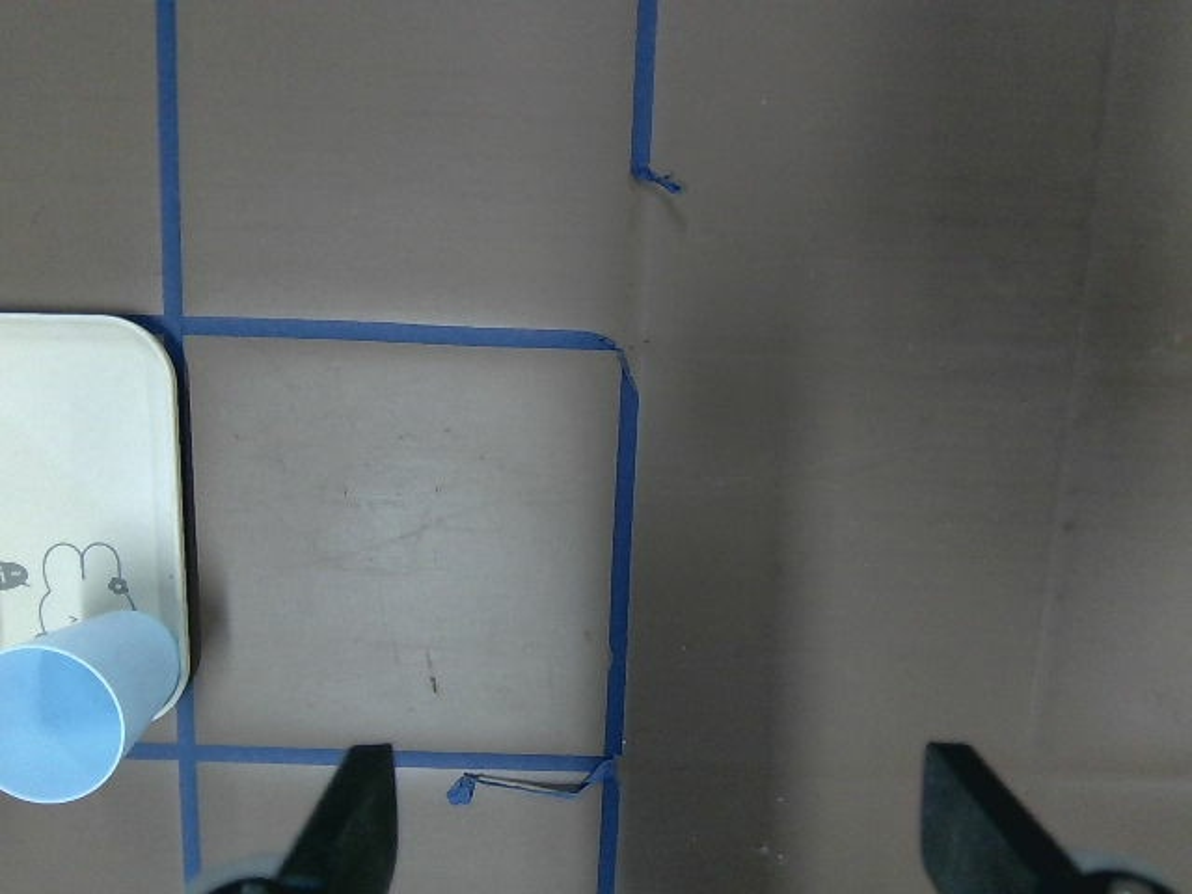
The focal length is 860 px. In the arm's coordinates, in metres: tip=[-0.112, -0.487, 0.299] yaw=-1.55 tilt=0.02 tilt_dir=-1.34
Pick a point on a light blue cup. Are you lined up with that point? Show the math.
Light blue cup: pixel (77, 717)
Where the gripper would land: (616, 495)
Error right in the image: about -0.286 m
Error up in the image: about -0.106 m
Image right, in the arm's axes = (cos(yaw), sin(yaw)) = (cos(-1.55), sin(-1.55)) = (0.021, -1.000)
Image up, in the arm's axes = (-sin(yaw), cos(yaw)) = (1.000, 0.021)
Move = error right * image right + error up * image up = -0.286 * (0.021, -1.000) + (-0.106) * (1.000, 0.021) = (-0.112, 0.284) m
New position = tip + move = (-0.112, -0.487) + (-0.112, 0.284) = (-0.224, -0.203) m
Distance to move = sqrt((-0.112)^2 + 0.284^2) = 0.305 m
Lined up (within 0.02 m)? 0.305 >= 0.02, so no
